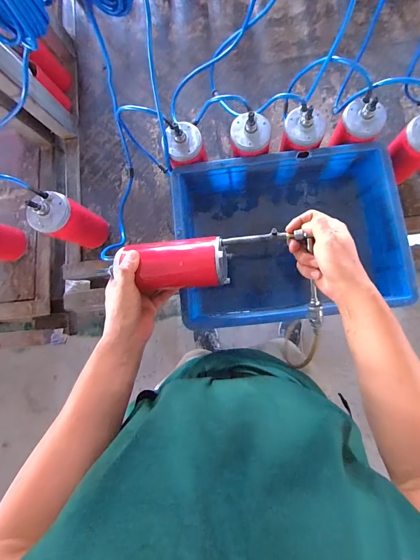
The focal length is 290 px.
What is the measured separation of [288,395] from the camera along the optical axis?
0.418 metres

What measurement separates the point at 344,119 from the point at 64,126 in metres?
0.616

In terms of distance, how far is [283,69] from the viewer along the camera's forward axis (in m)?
0.651

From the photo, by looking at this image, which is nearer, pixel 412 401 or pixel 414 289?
pixel 412 401

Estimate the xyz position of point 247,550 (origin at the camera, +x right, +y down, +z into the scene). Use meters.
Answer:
(0.026, 0.167, 0.209)

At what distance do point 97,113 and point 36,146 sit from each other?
0.169m

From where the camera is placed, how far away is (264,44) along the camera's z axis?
650mm

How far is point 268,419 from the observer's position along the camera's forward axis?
347 millimetres

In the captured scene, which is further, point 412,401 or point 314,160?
point 314,160

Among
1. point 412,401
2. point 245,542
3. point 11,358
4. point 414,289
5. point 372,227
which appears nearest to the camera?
point 245,542

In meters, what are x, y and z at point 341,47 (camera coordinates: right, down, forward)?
(0.331, -0.587, 0.631)

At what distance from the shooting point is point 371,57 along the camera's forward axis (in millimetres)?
611

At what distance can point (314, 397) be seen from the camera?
0.446 m

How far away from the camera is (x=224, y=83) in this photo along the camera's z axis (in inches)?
25.56

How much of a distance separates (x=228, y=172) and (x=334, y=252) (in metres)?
0.268

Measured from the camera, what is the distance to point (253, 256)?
25.48 inches

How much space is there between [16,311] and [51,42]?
2.076 ft

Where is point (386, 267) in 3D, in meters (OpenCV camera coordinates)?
(0.331, -0.027, 0.519)

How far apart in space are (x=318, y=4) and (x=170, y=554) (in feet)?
3.358

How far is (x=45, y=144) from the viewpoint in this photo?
723 millimetres

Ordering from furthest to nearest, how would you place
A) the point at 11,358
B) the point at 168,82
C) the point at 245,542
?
the point at 11,358, the point at 168,82, the point at 245,542

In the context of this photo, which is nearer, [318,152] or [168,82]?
[318,152]

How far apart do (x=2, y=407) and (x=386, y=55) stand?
2109mm
